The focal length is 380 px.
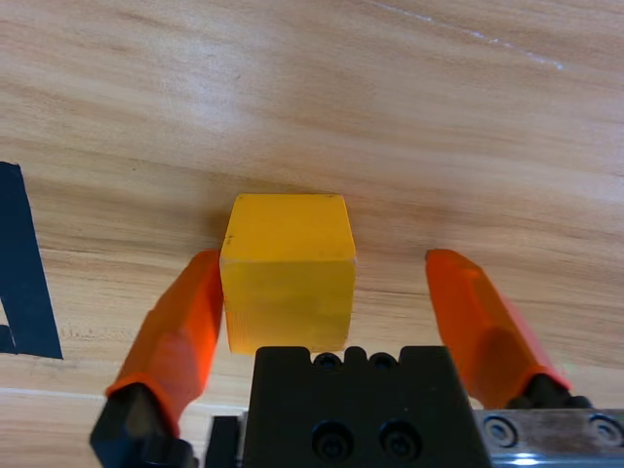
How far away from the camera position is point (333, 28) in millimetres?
109

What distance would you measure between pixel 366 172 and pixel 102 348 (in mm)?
148

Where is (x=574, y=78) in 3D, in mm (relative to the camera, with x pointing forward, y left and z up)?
(120, -83, 52)

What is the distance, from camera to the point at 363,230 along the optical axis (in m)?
0.149

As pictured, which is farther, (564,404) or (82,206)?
(82,206)

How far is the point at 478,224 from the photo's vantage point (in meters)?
0.150

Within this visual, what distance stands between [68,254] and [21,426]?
13.6 centimetres

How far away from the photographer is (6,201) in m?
0.135

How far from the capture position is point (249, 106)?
0.120m

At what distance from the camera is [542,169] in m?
0.137

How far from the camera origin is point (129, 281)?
0.158m

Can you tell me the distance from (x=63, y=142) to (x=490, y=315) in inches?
5.62

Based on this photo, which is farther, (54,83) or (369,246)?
(369,246)

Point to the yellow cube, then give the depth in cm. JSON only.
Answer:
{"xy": [290, 268], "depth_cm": 10.8}

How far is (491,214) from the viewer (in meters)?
0.147

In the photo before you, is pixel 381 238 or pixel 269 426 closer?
pixel 269 426

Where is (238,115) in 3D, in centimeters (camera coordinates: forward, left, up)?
(12.2, 2.3, 4.0)
